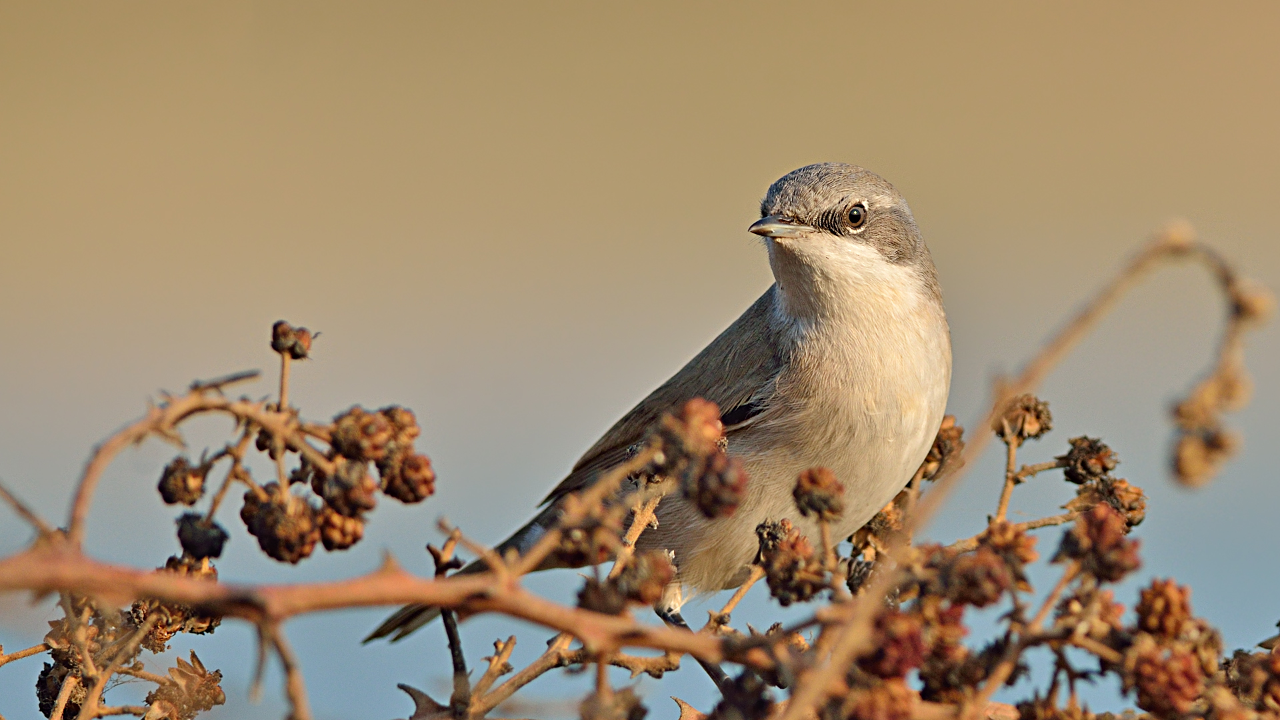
how wide the small gray bird is?

About 37 mm.

Say the depth of the small gray bird.

About 271 mm.

